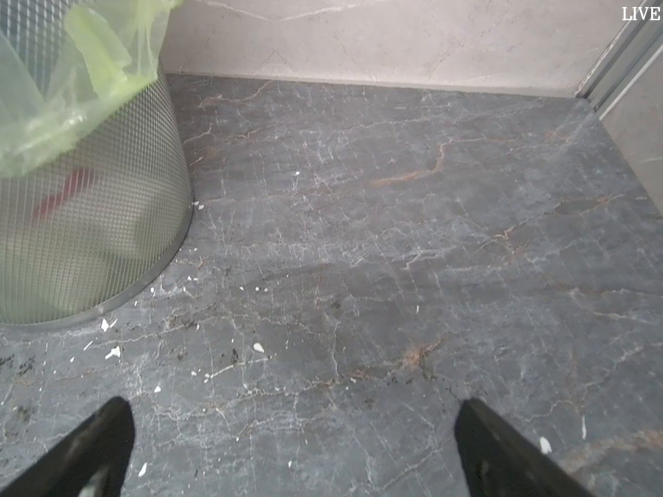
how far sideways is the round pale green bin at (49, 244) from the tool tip Left by 14.7 cm.
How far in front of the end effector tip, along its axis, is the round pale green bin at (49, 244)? 11.4 cm.
